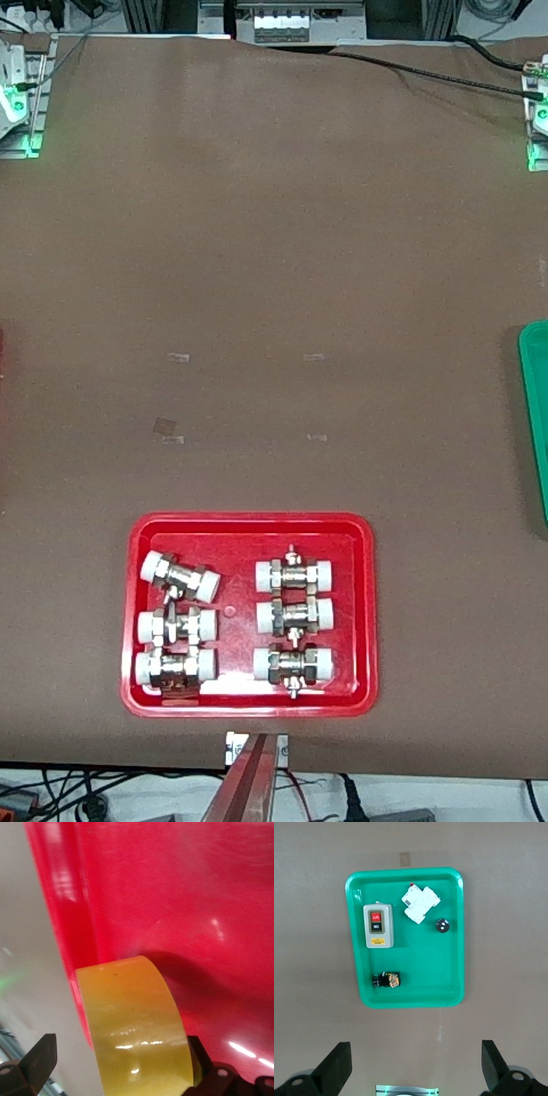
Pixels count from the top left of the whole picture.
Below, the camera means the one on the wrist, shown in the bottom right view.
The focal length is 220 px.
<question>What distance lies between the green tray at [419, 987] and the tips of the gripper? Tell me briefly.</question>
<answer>I estimate 0.420 m.</answer>
